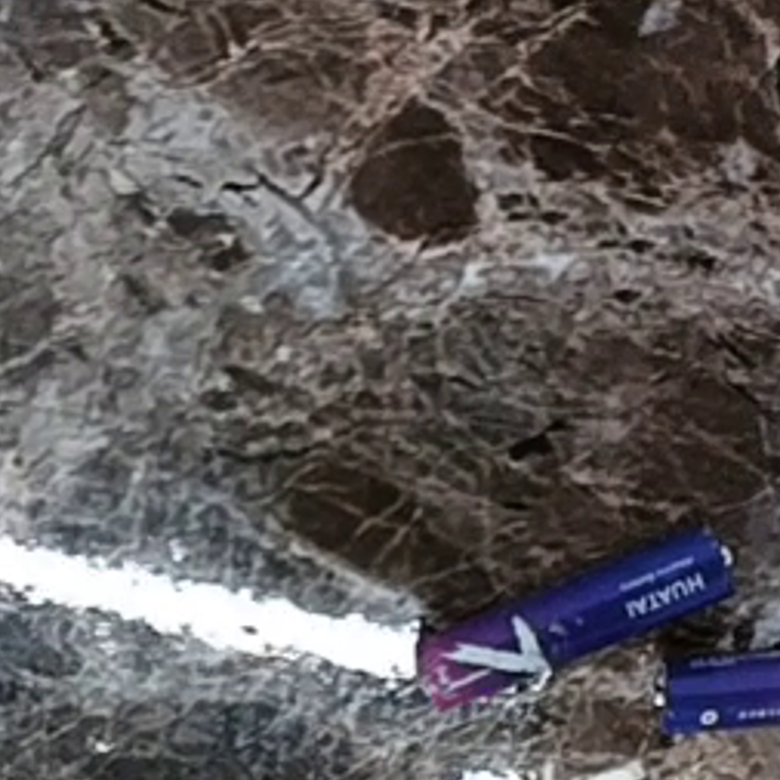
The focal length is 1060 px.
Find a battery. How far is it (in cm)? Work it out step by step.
Location: (615, 599)
Opposite edges: (424, 679), (728, 560)
Size in the image = √((728 − 424)² + (679 − 560)²) = 326 px
Real size ≈ 4.2 cm
Depth = focal length × real size / size in the image = 1060 × 4.2 / 326 = 13.7 cm
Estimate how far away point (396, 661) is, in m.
0.14
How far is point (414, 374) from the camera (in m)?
0.13
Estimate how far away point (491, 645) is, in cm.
13.1
